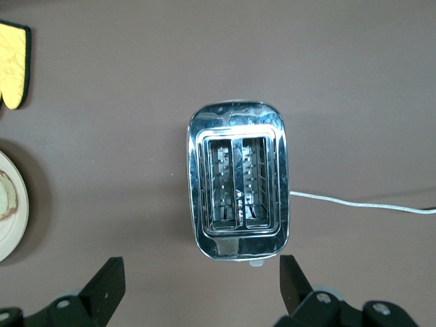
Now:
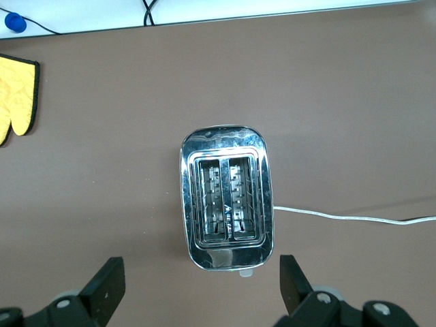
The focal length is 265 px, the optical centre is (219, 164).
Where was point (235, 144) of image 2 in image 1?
[250, 122]
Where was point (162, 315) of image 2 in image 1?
[166, 300]
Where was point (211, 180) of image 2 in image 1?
[220, 161]
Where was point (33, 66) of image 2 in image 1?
[23, 31]
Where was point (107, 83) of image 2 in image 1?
[107, 52]
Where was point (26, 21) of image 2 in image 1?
out of view
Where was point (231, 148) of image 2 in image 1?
[245, 127]
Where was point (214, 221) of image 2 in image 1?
[222, 206]
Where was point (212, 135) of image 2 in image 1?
[224, 111]
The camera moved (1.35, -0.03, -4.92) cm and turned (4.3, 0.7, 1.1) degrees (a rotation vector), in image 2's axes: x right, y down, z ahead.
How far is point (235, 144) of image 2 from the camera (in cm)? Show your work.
Same point in image 1: (250, 122)
Lens distortion: small
Without the rotation = (250, 122) rotated by (-4.3, -0.7, -1.1) degrees = (246, 142)
Shift in x = 246 - 235 = 11 px
Pixels from centre = 246 - 219 = 27 px
Depth = (focal length · move right - pixels from centre · move ahead) / shift = (265 · 1.35 - 27 · (-4.92)) / 11 = (357.75 - (-132.84)) / 11 = 490.59 / 11 = 44.6 cm
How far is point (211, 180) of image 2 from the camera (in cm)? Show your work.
Same point in image 1: (220, 161)
Lens distortion: small
Without the rotation = (220, 161) rotated by (-4.3, -0.7, -1.1) degrees = (217, 181)
Shift in x = 217 - 211 = 6 px, too small to triangulate
Estimated depth ≈ 47.9 cm
